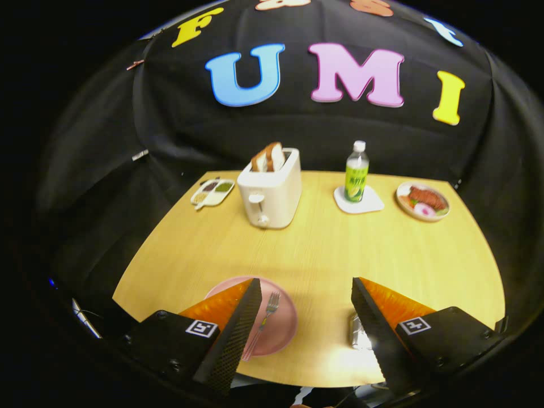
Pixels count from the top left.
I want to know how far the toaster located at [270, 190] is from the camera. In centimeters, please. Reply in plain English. The toaster located at [270, 190] has a depth from the camera of 42.6 centimeters.
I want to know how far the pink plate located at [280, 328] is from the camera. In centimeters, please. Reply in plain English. The pink plate located at [280, 328] has a depth from the camera of 26.2 centimeters.
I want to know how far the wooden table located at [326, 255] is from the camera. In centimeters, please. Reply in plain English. The wooden table located at [326, 255] has a depth from the camera of 40.1 centimeters.
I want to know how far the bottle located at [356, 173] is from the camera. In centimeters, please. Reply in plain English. The bottle located at [356, 173] has a depth from the camera of 45.5 centimeters.
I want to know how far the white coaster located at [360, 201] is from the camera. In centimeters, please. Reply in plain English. The white coaster located at [360, 201] has a depth from the camera of 53.0 centimeters.
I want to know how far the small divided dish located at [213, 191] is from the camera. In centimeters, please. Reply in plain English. The small divided dish located at [213, 191] has a depth from the camera of 73.8 centimeters.
